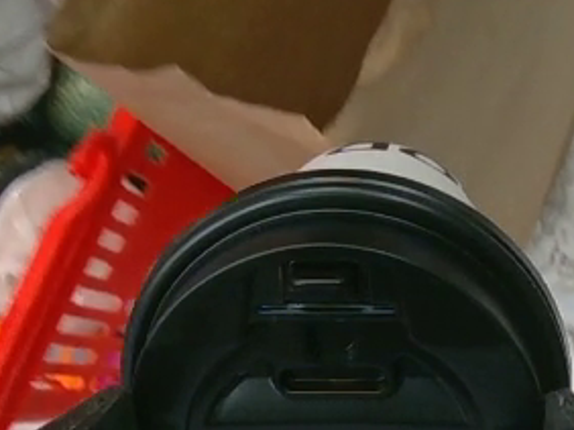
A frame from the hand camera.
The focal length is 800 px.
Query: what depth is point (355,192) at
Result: 138 millimetres
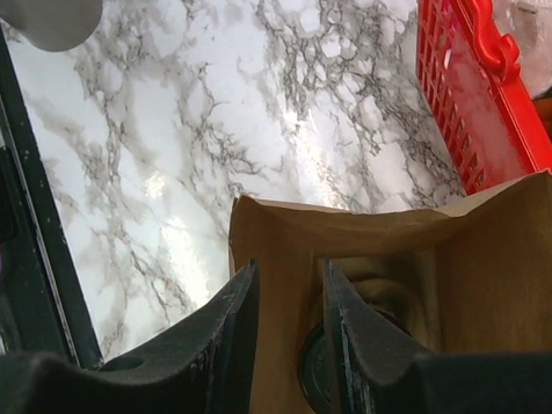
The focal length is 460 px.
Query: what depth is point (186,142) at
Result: 524 millimetres
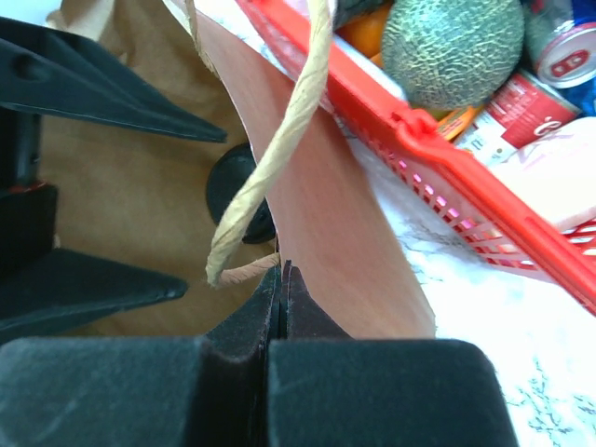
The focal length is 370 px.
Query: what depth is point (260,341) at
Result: 76 millimetres
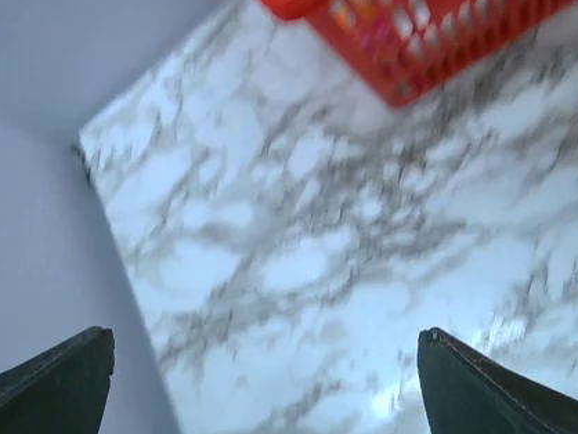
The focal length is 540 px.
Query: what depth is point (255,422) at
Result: 533 millimetres
